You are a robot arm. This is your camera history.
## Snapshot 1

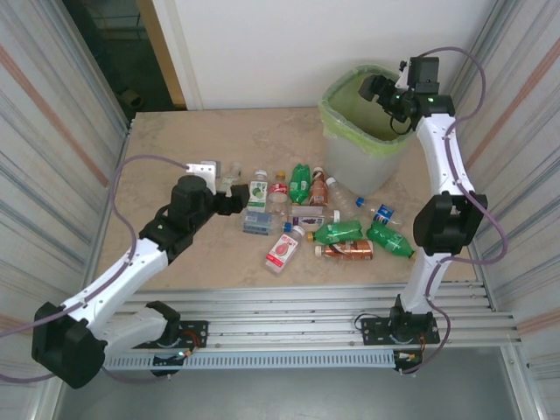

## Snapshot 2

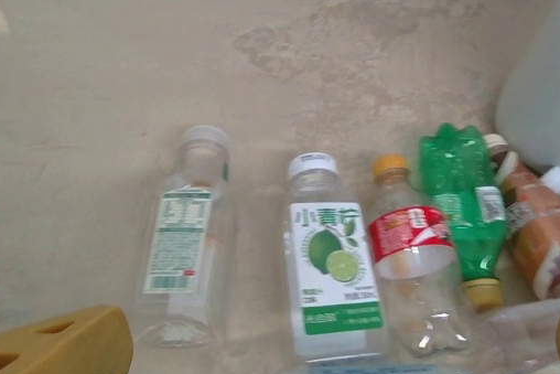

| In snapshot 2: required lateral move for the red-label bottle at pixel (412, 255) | right |
